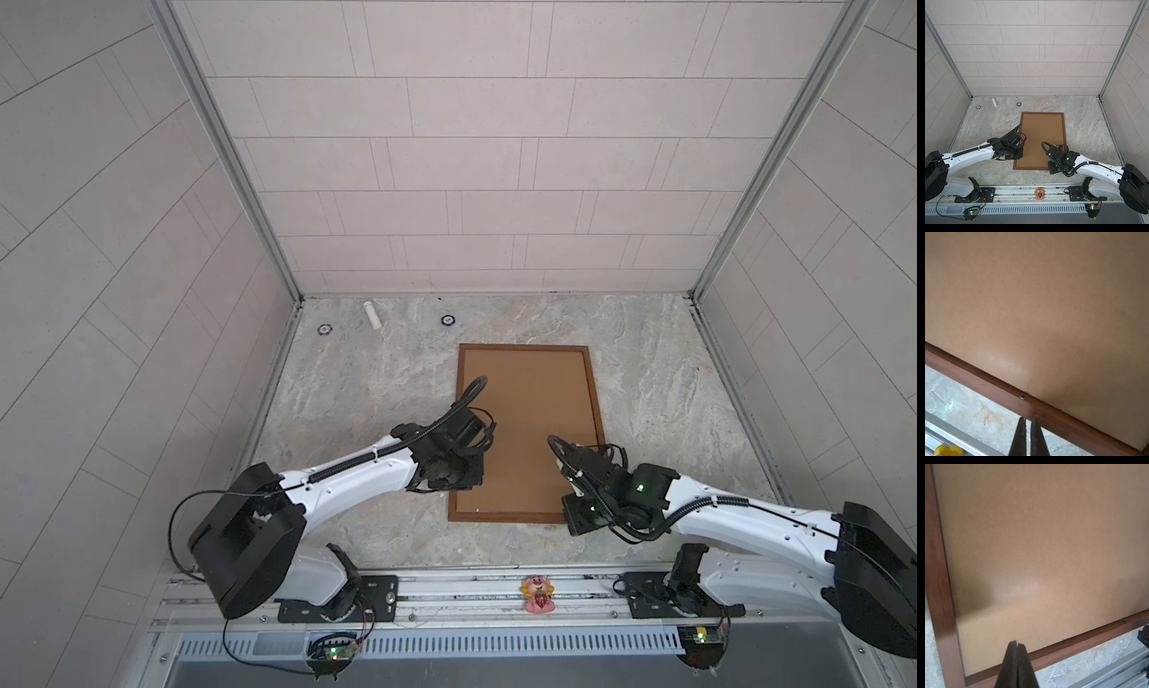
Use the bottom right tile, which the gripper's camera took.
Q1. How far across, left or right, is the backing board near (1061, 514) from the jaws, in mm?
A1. Roughly 41mm right for the backing board near (1061, 514).

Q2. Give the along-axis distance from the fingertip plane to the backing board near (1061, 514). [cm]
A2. Something like 6.7cm.

